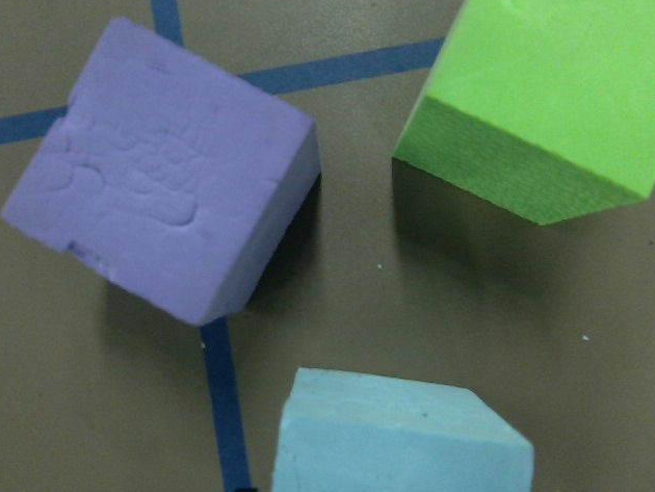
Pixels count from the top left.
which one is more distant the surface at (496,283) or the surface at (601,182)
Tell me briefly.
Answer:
Looks like the surface at (496,283).
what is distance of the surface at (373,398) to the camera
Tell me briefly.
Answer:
Around 13.4 cm.
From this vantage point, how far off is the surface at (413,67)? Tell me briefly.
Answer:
18.0 cm, roughly.
